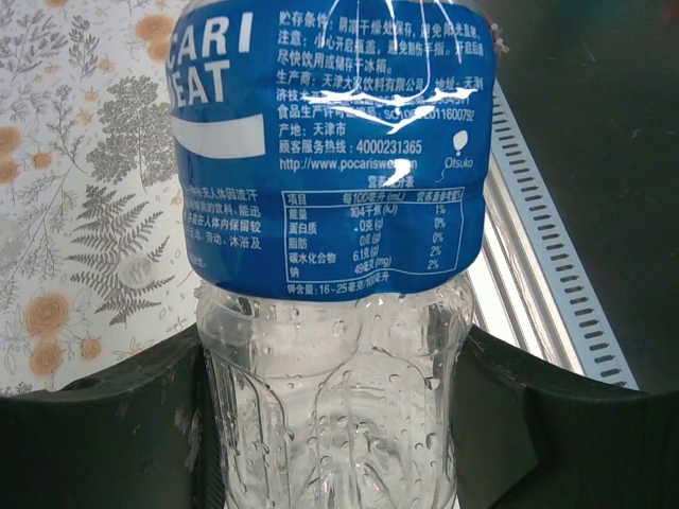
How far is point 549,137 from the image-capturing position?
45.1cm

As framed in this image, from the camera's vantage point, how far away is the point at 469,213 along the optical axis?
7.4 centimetres

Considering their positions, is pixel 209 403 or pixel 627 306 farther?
pixel 627 306

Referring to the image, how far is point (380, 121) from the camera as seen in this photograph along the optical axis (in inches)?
2.49

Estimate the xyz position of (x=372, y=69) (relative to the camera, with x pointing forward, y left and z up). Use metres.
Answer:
(0.062, -0.006, 0.028)

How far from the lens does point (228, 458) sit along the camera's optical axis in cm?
9.9

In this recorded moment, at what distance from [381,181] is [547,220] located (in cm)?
40.7

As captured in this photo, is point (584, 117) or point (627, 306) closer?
point (627, 306)

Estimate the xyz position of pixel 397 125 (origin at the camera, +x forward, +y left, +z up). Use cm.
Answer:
(6.4, -1.0, 2.0)

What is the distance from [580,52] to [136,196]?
53.7 centimetres

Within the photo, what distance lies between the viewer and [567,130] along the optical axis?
45.4 centimetres

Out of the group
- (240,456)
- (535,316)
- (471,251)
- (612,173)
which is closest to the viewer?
(471,251)

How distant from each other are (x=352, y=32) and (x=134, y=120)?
0.48m

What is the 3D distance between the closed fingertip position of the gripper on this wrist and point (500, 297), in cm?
28.3

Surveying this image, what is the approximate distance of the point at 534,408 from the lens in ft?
0.21

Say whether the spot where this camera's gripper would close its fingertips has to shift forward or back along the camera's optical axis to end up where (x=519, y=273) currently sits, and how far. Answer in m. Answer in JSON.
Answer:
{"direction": "forward", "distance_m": 0.246}

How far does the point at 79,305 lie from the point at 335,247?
0.40 m

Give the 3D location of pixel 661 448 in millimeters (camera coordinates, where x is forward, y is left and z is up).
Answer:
(43, -34, -20)

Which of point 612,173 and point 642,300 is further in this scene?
point 612,173

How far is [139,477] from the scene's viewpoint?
71 mm

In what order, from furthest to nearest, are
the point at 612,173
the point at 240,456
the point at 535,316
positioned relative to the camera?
1. the point at 612,173
2. the point at 535,316
3. the point at 240,456

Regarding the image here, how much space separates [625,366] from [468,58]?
400 millimetres

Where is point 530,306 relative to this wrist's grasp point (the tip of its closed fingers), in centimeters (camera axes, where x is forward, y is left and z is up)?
(23.4, -18.0, -2.9)

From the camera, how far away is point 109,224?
41.5cm

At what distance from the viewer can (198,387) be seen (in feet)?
0.32

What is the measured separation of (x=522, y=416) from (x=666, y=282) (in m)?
0.43

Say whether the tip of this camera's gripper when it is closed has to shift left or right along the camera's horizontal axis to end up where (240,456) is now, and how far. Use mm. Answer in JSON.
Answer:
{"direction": "left", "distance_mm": 24}
